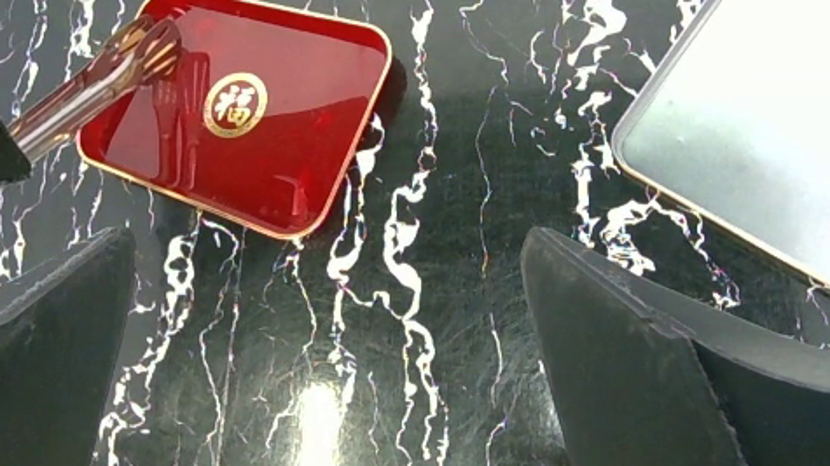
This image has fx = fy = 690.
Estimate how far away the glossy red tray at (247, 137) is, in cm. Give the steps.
Actual size ≈ 16.6 cm
Edges: (193, 203), (272, 5)
Size in pixels = √((272 − 193)² + (203 − 5)²) = 213 px
Depth = focal length × actual size ÷ size in pixels = 690 × 16.6 ÷ 213 = 53.8 cm
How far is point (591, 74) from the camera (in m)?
0.45
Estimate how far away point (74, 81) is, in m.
0.50
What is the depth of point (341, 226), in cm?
47.4
